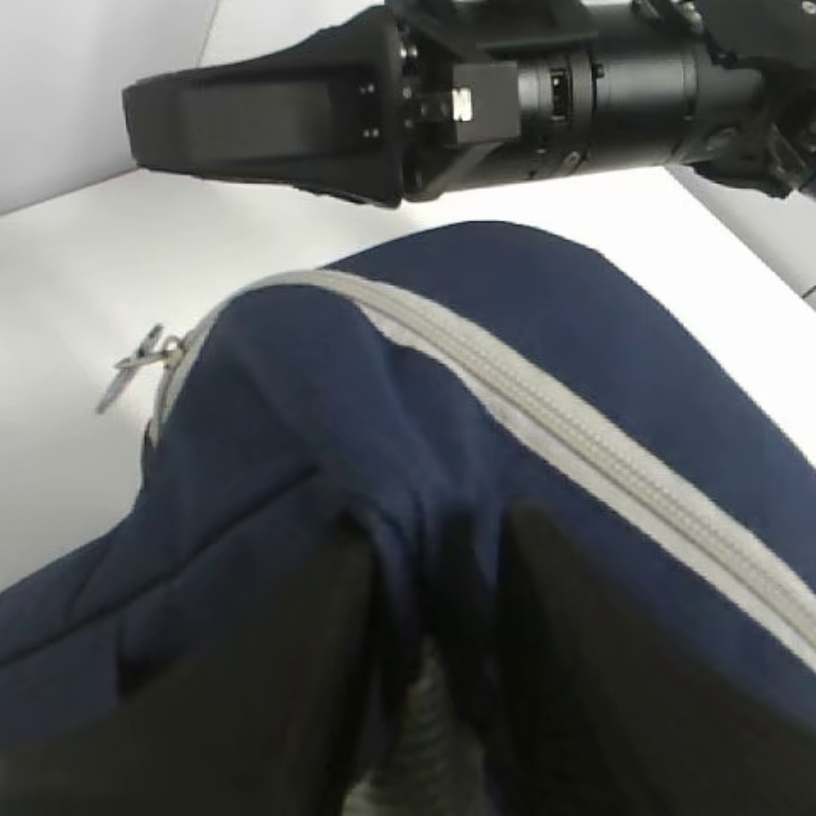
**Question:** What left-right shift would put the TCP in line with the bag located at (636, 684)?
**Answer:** I'd say 16 millimetres right.

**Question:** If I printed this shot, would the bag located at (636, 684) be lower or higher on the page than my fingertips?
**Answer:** The bag located at (636, 684) is lower in the shot.

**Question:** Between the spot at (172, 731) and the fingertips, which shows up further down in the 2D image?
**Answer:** In the 2D image, the spot at (172, 731) appears further down.

